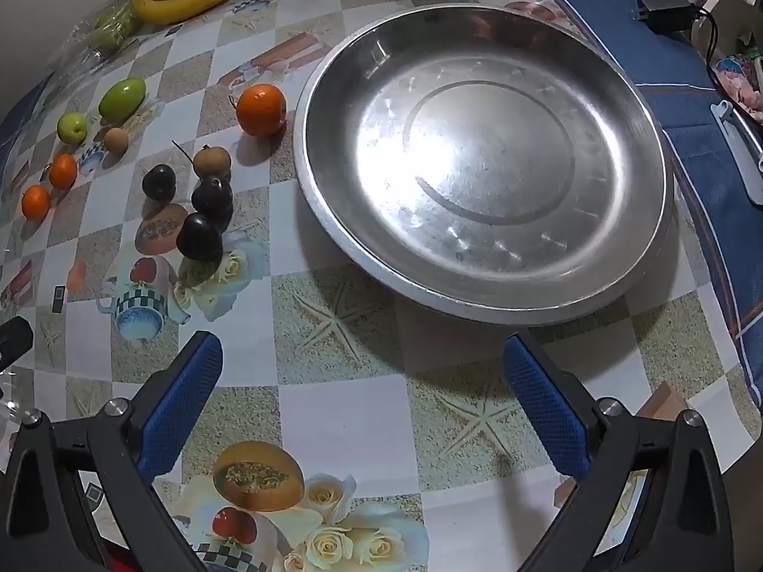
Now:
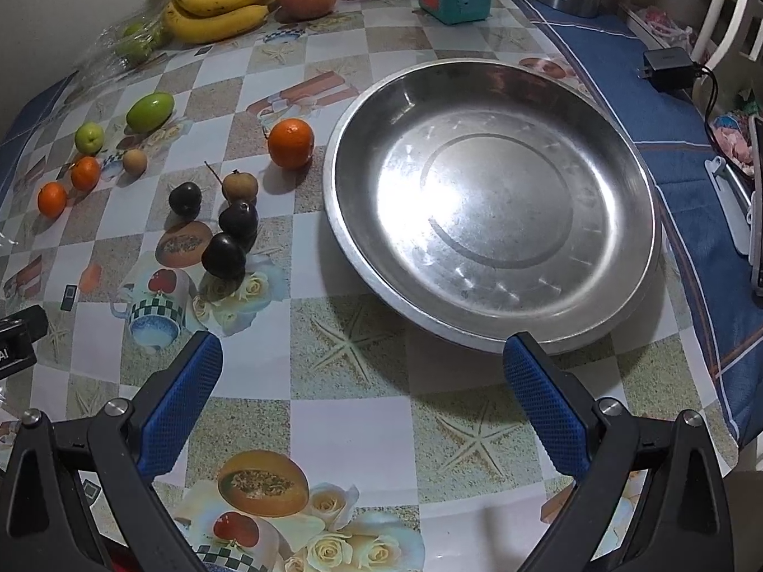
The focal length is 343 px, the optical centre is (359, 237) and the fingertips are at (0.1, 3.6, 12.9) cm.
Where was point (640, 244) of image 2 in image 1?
[650, 193]
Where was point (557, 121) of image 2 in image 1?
[550, 64]
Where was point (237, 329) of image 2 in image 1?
[219, 313]
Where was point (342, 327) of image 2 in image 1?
[326, 302]
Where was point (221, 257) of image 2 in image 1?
[197, 239]
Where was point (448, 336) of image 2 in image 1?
[442, 307]
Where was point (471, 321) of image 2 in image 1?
[468, 287]
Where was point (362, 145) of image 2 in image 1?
[336, 103]
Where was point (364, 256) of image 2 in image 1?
[343, 223]
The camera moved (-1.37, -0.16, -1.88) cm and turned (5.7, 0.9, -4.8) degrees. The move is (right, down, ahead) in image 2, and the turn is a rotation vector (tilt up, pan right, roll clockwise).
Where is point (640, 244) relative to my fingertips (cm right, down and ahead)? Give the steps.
In image 1: (650, 193)
Lens distortion: too large to triangulate
Depth by eye ≈ 16.8 cm
Right of the camera ≈ 18.2 cm
Down from the camera ≈ 0.5 cm
Offset = (right, down, depth) - fingertips = (18.2, 0.5, 16.8) - (0.1, 3.6, 12.9) = (18.1, -3.1, 3.9) cm
Would the fingertips close on that exact spot? no
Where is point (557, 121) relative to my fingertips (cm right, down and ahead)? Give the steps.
In image 1: (550, 64)
Lens distortion: too large to triangulate
Depth by eye ≈ 23.9 cm
Right of the camera ≈ 16.4 cm
Down from the camera ≈ -9.6 cm
Offset = (right, down, depth) - fingertips = (16.4, -9.6, 23.9) - (0.1, 3.6, 12.9) = (16.3, -13.2, 11.0) cm
Would the fingertips close on that exact spot? no
